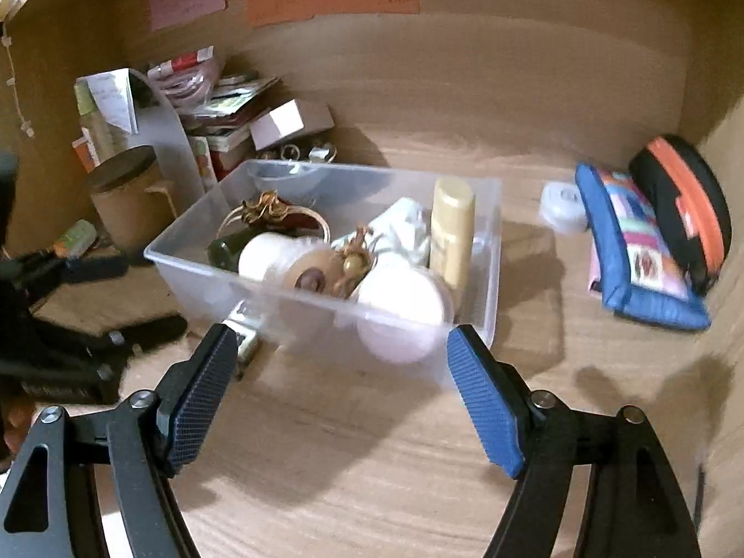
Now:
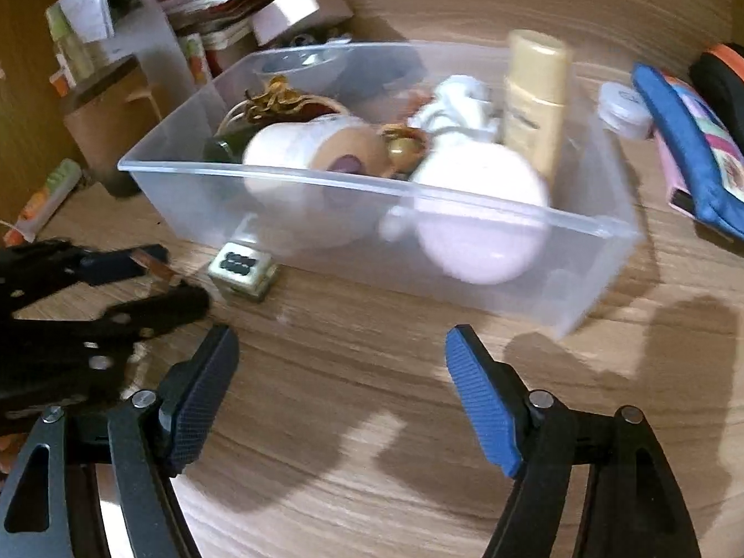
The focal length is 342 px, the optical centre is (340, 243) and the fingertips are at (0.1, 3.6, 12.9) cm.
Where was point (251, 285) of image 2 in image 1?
[240, 352]
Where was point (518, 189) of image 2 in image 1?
[424, 303]
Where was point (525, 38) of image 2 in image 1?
[441, 187]
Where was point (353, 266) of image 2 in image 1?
[315, 345]
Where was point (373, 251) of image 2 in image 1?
[329, 337]
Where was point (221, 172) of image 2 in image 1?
[224, 280]
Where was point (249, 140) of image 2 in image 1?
[244, 245]
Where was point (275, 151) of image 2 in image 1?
[262, 260]
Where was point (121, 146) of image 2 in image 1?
[138, 226]
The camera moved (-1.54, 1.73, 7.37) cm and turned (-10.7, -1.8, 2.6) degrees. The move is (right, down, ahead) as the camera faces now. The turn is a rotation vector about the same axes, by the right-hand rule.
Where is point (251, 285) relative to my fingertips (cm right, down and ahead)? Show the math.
Same point in image 1: (240, 352)
Lens distortion: small
Without the rotation = (240, 352) rotated by (10.7, 1.8, -2.6) degrees = (259, 288)
Parallax in x = 259 - 251 = 8 px, too small to triangulate
Depth by eye ≈ 17.4 cm
Right of the camera ≈ -4.7 cm
Down from the camera ≈ 2.2 cm
Offset = (right, down, depth) - fingertips = (-4.7, 2.2, 17.4) - (0.1, 3.6, 12.9) = (-4.8, -1.4, 4.5) cm
Between the fingers? no
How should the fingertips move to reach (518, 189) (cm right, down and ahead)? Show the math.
Same point in image 1: (424, 303)
Lens distortion: too large to triangulate
Depth by eye ≈ 11.6 cm
Right of the camera ≈ 6.8 cm
Down from the camera ≈ -2.1 cm
Offset = (right, down, depth) - fingertips = (6.8, -2.1, 11.6) - (0.1, 3.6, 12.9) = (6.7, -5.7, -1.3) cm
Between the fingers? no
